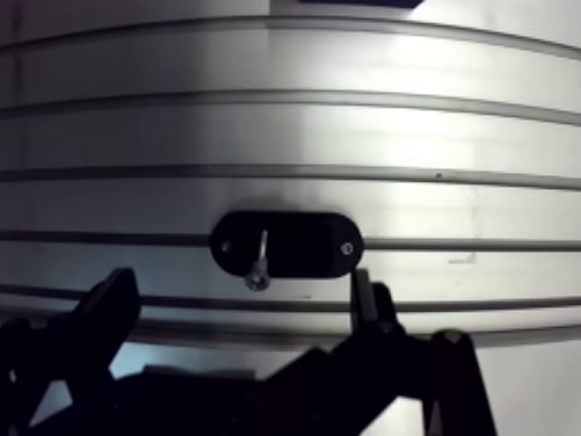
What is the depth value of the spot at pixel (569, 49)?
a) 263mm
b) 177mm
a) 263mm
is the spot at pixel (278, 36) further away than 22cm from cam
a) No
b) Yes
b) Yes
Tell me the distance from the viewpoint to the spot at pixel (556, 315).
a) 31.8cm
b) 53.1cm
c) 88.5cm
a) 31.8cm
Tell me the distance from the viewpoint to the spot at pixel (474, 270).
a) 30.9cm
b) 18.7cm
a) 30.9cm
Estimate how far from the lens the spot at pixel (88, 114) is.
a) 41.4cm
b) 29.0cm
b) 29.0cm
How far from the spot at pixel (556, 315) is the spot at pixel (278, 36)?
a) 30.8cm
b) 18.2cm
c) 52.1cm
a) 30.8cm
